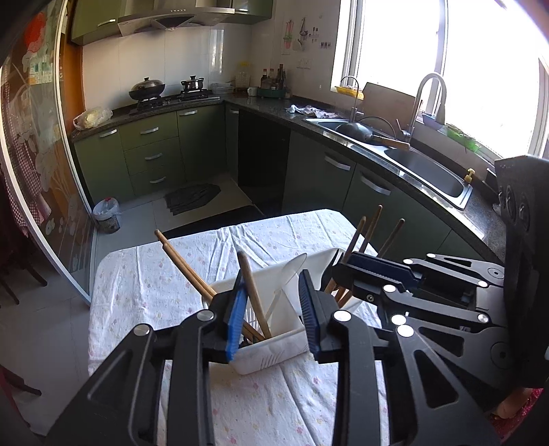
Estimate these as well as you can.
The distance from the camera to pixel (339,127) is 36.5 in.
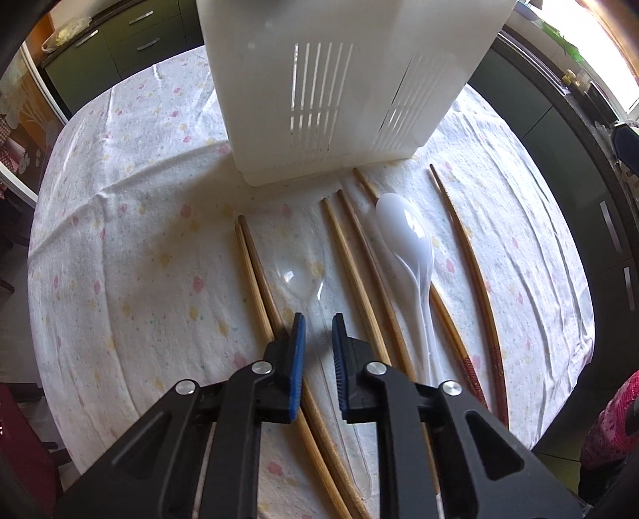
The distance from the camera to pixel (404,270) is 5.3 in.
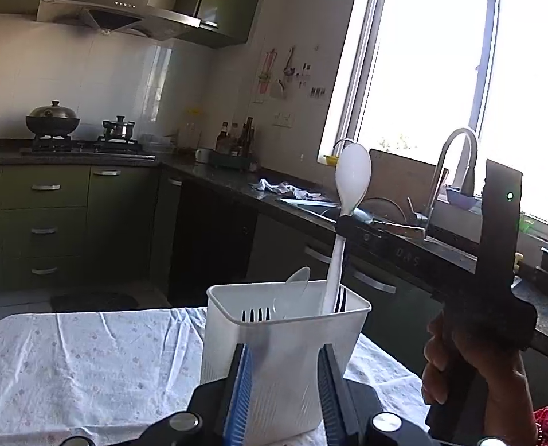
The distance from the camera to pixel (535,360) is 21.1 in.
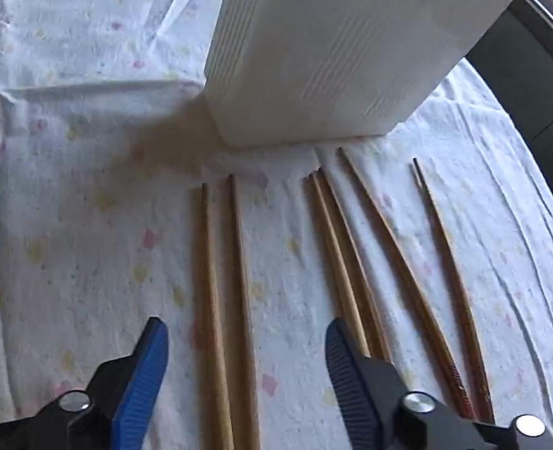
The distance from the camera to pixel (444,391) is 7.5 in.
